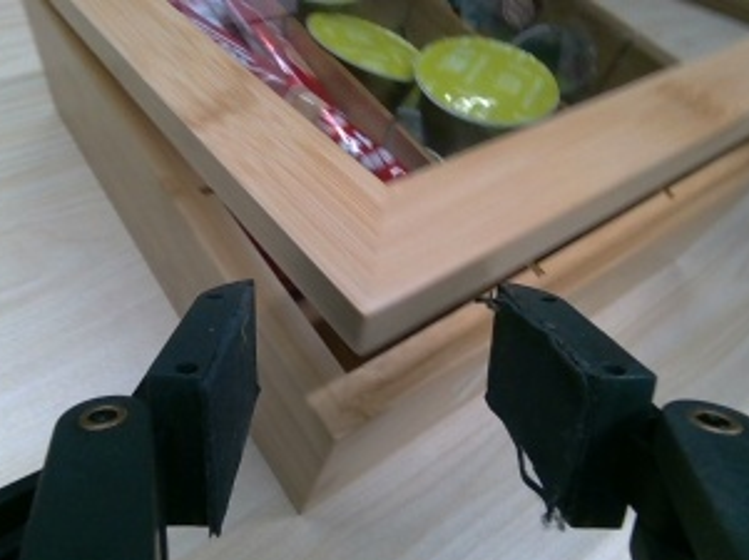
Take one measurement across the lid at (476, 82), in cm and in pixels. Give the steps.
True span ≈ 5.1 cm
Endpoints: (419, 82), (553, 82)
Apparent span = 553 - 419 = 134 px
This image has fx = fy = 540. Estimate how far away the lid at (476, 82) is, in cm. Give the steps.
Depth = focal length × true span / apparent span = 540 × 5.1 / 134 = 20.6 cm
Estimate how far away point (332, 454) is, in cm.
12.9
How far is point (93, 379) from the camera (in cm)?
19.6
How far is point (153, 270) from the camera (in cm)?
22.2
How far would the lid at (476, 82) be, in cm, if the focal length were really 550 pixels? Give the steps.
Depth = focal length × true span / apparent span = 550 × 5.1 / 134 = 20.9 cm
